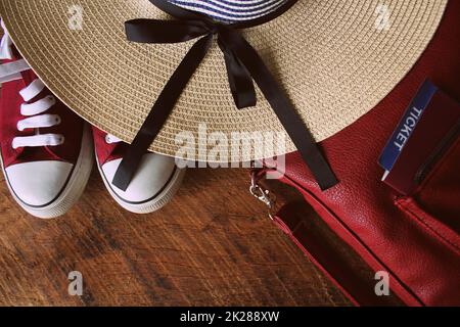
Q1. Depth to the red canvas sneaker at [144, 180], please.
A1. about 33.1 inches

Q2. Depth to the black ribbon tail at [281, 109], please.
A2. about 28.4 inches

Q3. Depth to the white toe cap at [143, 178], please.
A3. about 33.1 inches

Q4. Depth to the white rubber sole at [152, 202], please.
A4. about 33.8 inches

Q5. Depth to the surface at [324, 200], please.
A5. about 31.8 inches

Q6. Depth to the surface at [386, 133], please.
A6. about 31.2 inches

